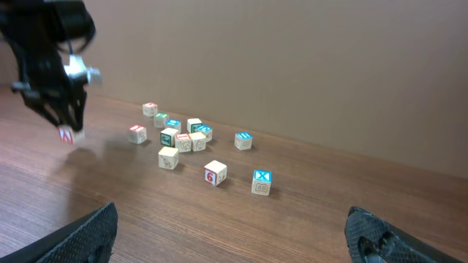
In this image, the cube at (215,168) sits on the gripper's left.
The depth of the cube at (215,168) is 41.3 centimetres.
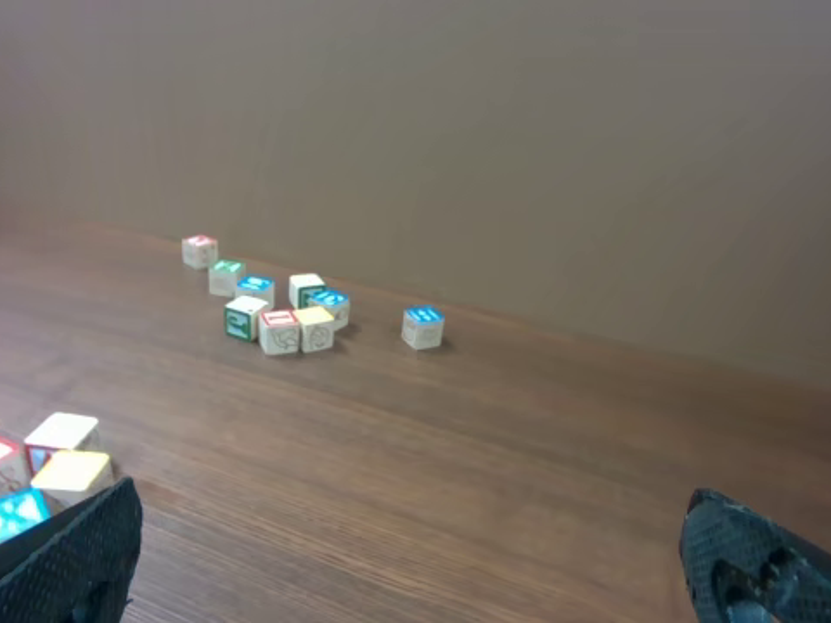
In this image, the pale cube at (315,319) sits on the gripper's left.
The depth of the pale cube at (315,319) is 51.5 centimetres.
